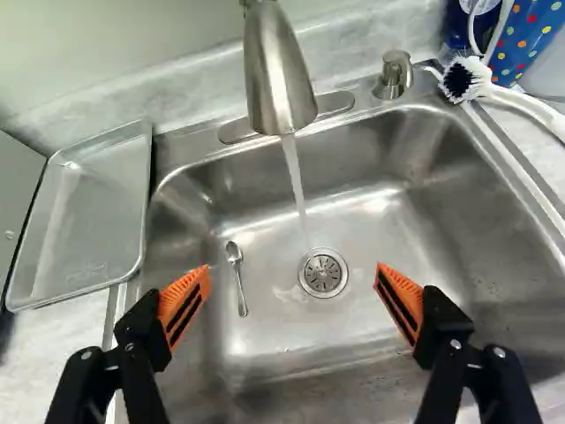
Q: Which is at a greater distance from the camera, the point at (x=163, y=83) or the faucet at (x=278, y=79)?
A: the point at (x=163, y=83)
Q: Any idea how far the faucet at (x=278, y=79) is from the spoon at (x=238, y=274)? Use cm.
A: 43.7 centimetres
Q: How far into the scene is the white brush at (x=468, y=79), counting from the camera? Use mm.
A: 308 millimetres
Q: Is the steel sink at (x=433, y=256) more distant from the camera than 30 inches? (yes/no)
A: no
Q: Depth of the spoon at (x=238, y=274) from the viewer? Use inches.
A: 19.6 inches
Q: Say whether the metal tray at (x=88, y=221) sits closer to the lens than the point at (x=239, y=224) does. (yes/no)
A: yes
